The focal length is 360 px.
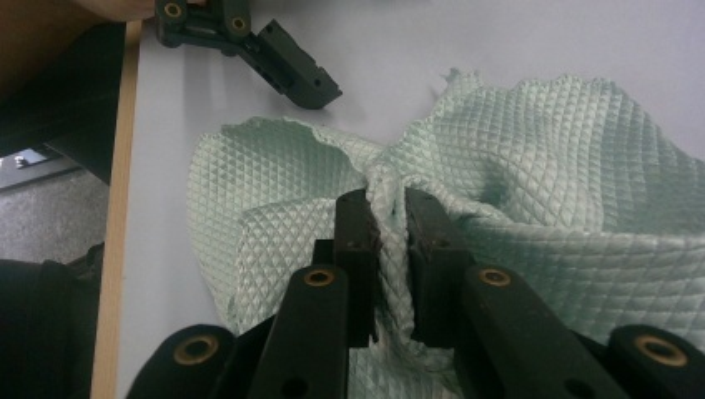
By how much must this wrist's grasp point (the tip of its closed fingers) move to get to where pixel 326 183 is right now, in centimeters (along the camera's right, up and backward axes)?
(-1.8, 1.2, -1.8)

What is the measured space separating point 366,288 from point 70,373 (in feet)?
0.734

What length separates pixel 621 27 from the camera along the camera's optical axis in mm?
165

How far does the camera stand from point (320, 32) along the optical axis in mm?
196

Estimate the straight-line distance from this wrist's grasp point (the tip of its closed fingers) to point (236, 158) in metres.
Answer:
0.064

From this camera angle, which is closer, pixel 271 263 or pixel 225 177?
pixel 271 263

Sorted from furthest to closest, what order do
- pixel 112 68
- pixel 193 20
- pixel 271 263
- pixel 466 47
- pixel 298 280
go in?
pixel 112 68 > pixel 466 47 > pixel 193 20 > pixel 271 263 > pixel 298 280

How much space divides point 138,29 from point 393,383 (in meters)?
0.252

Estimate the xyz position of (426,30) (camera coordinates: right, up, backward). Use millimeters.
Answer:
(38, 86, -184)

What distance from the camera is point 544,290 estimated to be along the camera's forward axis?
0.084 metres

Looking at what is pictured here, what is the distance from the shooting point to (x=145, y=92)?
0.195m

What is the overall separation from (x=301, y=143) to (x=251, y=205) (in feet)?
0.097

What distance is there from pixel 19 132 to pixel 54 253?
2.800ft

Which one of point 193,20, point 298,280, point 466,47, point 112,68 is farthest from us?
point 112,68

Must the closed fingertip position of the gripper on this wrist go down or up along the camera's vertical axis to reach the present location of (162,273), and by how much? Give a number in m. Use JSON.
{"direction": "down", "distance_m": 0.023}

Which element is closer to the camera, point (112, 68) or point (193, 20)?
point (193, 20)

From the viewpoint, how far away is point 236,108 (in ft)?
0.584

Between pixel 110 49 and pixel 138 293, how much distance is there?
0.199 meters

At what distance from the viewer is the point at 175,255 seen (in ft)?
0.475

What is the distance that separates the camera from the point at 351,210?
0.092 m

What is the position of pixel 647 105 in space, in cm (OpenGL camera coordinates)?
(11.9, 3.7, -14.4)

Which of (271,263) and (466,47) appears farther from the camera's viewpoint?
(466,47)

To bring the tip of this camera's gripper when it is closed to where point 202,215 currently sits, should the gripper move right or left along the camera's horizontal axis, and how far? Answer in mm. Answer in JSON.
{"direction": "left", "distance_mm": 64}

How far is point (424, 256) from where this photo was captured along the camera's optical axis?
0.238 ft

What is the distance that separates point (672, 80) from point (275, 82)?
0.540ft

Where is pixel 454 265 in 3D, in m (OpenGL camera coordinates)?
(0.020, -0.013, -0.070)

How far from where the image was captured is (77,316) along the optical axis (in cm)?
22.9
